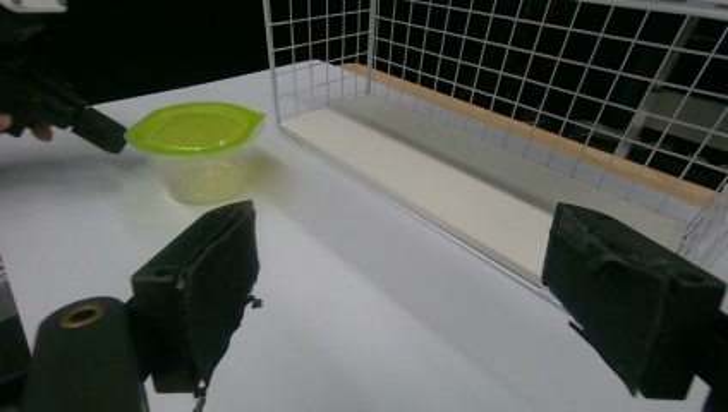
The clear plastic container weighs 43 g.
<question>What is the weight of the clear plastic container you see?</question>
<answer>The clear plastic container weighs 43 g.</answer>
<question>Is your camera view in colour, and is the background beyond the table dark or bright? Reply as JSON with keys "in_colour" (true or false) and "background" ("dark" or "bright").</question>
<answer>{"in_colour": true, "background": "dark"}</answer>
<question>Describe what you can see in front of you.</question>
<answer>A clear plastic container with a lime-green lid sits on a white table beside a white wire rack, with dark gripper fingers in the foreground and another dark gripper-like device at the left.</answer>
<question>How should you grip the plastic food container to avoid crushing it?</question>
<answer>Gently, by its opposite sides</answer>
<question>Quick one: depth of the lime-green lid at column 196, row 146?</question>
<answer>298 millimetres</answer>
